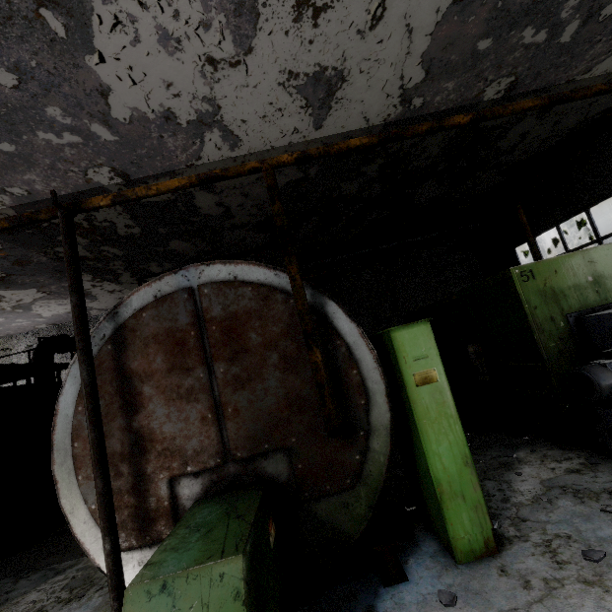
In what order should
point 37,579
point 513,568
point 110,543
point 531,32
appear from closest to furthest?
point 110,543
point 513,568
point 37,579
point 531,32

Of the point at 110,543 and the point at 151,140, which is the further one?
the point at 151,140

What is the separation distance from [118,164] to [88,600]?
7028 mm

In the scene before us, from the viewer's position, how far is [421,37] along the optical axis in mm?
5154

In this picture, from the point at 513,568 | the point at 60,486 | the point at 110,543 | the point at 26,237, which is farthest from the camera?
the point at 26,237

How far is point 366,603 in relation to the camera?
2.96 m

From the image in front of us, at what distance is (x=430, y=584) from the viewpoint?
299cm

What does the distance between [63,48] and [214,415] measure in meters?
4.98

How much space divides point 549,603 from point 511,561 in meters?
0.53

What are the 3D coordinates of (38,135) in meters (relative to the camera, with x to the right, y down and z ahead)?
(-4.35, -2.76, 5.19)

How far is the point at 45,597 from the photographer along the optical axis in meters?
4.51

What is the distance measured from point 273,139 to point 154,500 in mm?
6462

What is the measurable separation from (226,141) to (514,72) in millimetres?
6013

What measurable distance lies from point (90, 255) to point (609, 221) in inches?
1047

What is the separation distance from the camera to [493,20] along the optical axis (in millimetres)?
5161

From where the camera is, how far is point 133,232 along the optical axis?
8.78 m

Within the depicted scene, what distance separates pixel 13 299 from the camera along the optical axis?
11156 millimetres

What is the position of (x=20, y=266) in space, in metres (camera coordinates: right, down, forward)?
(-8.18, -1.11, 9.09)

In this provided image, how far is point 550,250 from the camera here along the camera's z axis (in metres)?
21.9

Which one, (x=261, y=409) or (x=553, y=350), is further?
(x=553, y=350)

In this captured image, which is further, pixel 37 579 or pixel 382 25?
pixel 37 579

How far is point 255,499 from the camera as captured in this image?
8.83ft

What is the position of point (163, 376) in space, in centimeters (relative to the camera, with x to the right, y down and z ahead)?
(-154, 77, 341)
